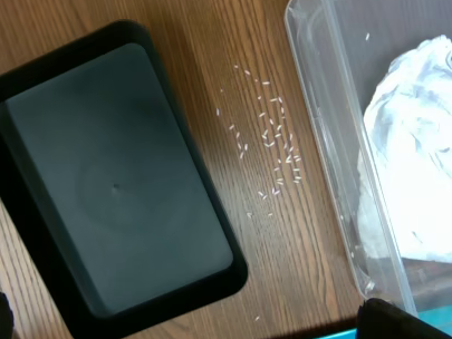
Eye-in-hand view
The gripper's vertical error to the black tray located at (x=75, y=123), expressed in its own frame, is 32 millimeters down.
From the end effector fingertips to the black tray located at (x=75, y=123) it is 306 millimeters.
